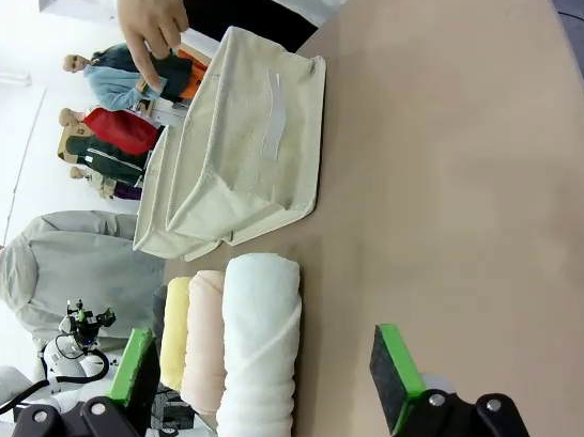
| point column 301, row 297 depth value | 420 mm. |
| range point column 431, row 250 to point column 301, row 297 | 186 mm. |
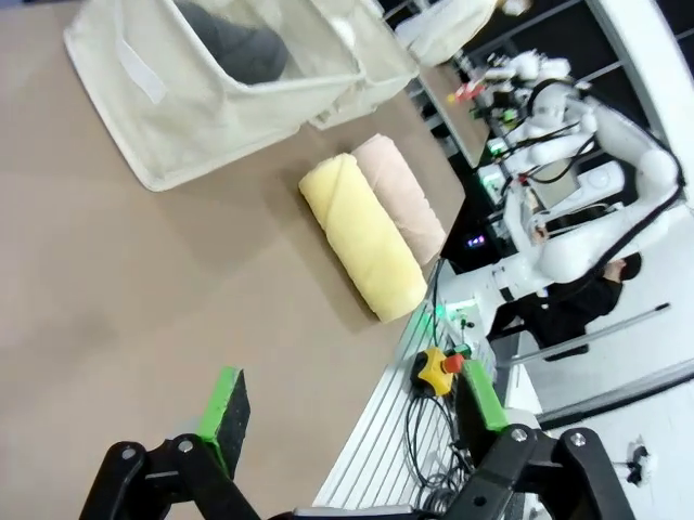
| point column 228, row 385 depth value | 125 mm. |
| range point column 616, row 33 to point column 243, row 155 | 4159 mm. |
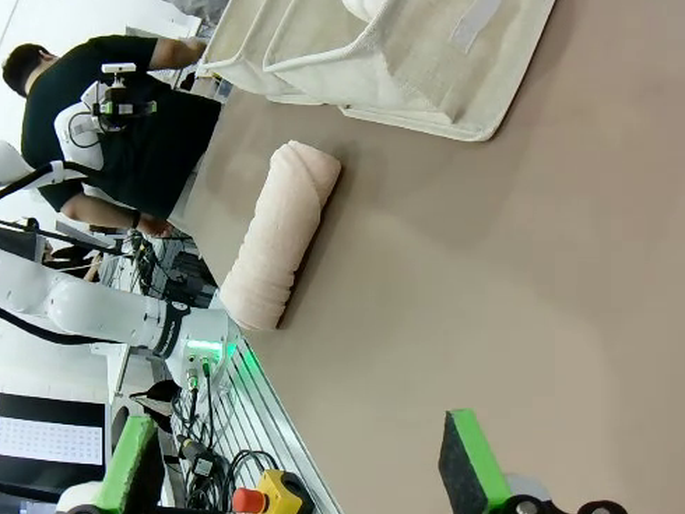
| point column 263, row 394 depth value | 880 mm. |
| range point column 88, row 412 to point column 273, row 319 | 1031 mm. |
